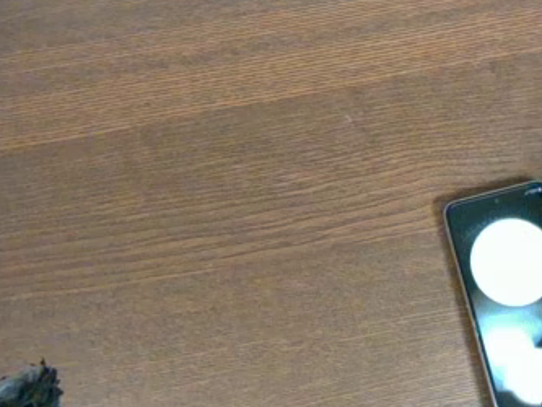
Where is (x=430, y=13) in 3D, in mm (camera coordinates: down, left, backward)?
(-130, -110, -358)

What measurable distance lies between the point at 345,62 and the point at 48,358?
28.2 cm

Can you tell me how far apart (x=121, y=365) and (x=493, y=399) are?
245 millimetres

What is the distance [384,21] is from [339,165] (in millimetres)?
104

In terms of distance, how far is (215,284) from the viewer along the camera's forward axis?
0.356 m

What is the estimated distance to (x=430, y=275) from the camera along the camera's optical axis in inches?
13.54

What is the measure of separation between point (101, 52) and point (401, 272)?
9.97 inches

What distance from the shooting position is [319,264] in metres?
0.351

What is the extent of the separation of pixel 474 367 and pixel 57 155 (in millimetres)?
314

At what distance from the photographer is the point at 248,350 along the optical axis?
350 millimetres

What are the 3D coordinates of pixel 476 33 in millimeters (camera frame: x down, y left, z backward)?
(-117, -141, -354)

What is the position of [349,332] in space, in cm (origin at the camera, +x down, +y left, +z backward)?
(8.6, -5.2, -34.5)

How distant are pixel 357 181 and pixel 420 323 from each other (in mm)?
103

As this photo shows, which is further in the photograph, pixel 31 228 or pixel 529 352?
pixel 31 228

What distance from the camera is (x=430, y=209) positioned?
347 mm

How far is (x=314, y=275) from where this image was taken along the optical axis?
1.150 feet

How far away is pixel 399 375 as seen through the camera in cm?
34.0

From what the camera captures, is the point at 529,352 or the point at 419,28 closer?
the point at 529,352

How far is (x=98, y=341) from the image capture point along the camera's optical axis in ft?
1.179

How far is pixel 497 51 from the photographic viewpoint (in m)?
0.352
